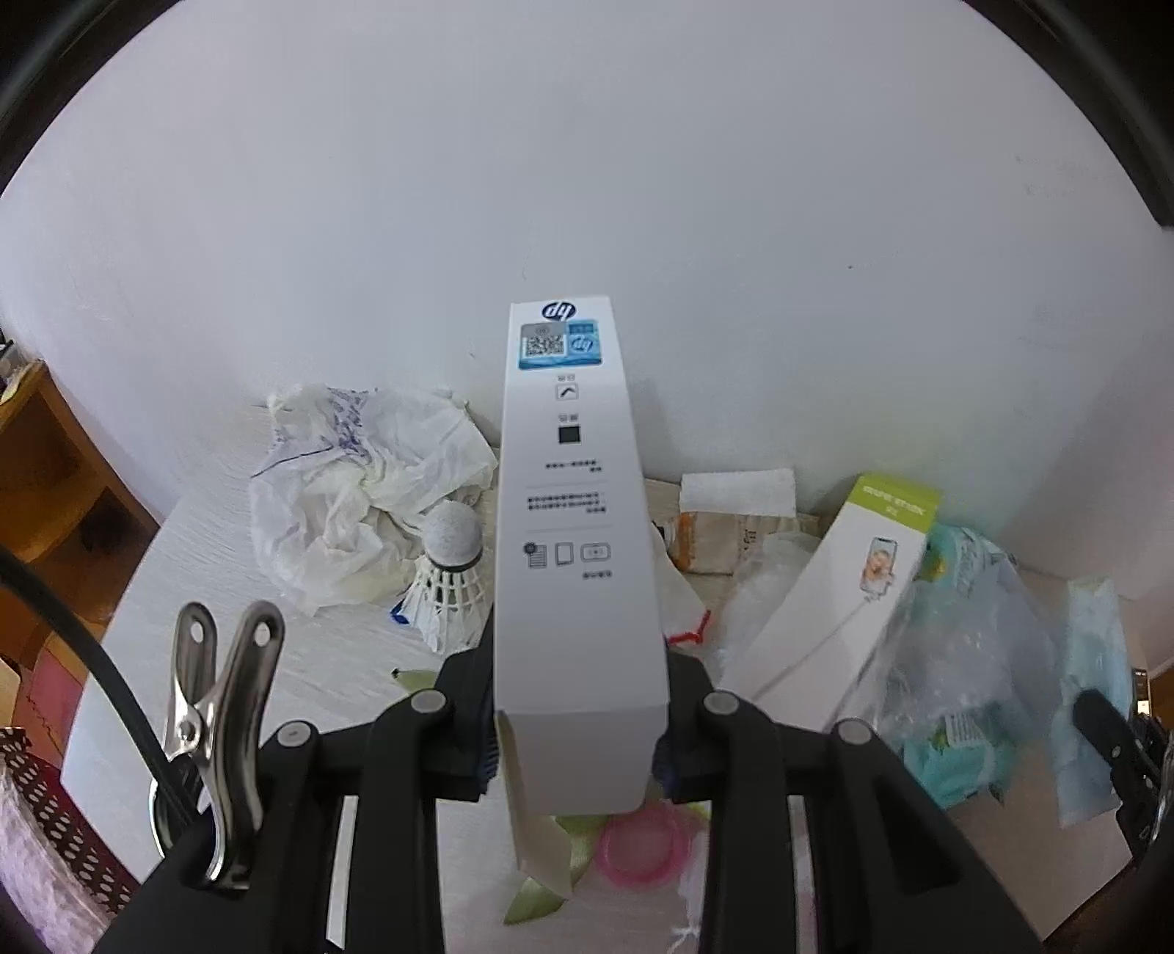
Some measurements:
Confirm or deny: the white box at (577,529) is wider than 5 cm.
Nope
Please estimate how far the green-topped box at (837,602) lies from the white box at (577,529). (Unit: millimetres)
145
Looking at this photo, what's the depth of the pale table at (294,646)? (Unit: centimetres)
21.4
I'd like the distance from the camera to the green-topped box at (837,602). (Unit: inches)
6.6
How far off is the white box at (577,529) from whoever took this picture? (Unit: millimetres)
89
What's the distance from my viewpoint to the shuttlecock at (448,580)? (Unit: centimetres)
19.0
